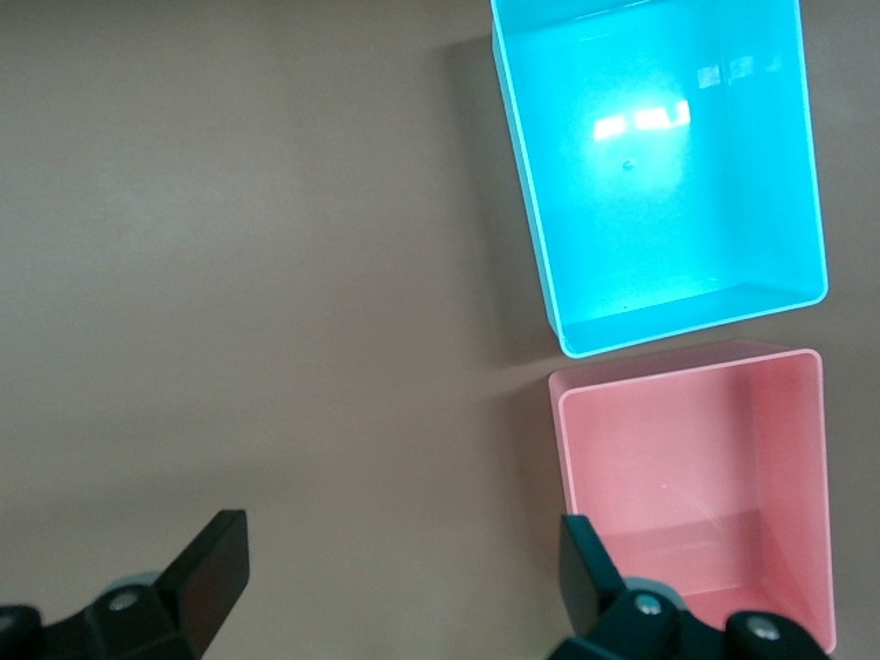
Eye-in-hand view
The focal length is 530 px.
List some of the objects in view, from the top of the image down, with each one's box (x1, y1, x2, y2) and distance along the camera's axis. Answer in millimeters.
- blue plastic bin: [492, 0, 828, 358]; 540 mm
- pink plastic bin: [550, 341, 836, 652]; 599 mm

